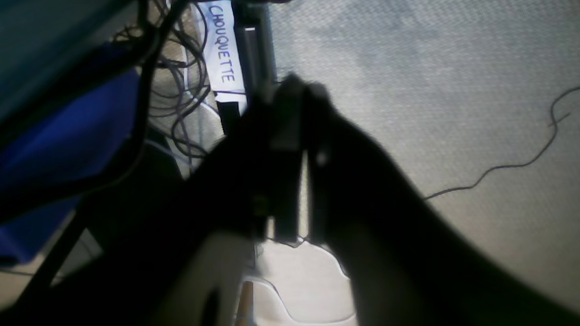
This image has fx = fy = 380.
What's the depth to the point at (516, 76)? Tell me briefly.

The depth is 59.9cm.

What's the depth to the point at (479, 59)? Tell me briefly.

The depth is 58.3cm.

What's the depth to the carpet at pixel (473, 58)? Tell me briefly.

The depth is 58.3cm.

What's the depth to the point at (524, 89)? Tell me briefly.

The depth is 61.2cm.

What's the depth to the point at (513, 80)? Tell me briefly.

The depth is 60.4cm.

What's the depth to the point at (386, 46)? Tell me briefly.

The depth is 57.6cm.

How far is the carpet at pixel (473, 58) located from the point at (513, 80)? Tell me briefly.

8.4cm or so.

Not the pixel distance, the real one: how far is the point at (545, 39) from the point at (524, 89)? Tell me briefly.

My estimate is 8.6cm.

